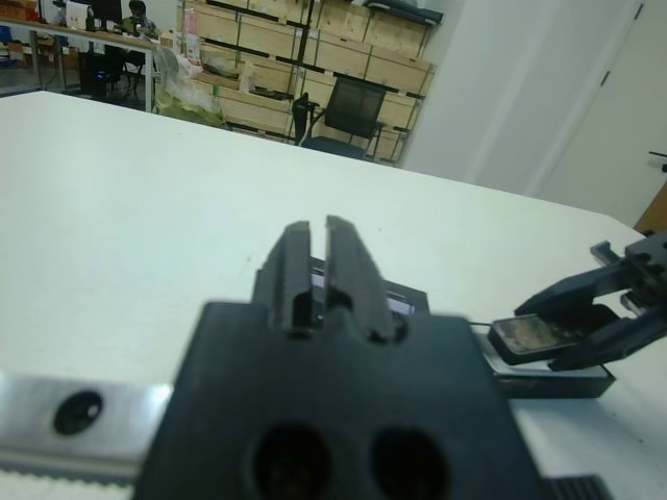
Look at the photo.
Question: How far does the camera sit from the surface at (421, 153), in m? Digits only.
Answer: 2.558

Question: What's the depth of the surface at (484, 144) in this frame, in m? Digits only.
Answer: 2.515

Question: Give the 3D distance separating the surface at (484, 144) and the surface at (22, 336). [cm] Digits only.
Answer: 296.0

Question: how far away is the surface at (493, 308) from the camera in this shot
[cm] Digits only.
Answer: 29.8

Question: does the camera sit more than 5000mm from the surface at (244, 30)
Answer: No

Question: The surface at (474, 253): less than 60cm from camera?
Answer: Yes

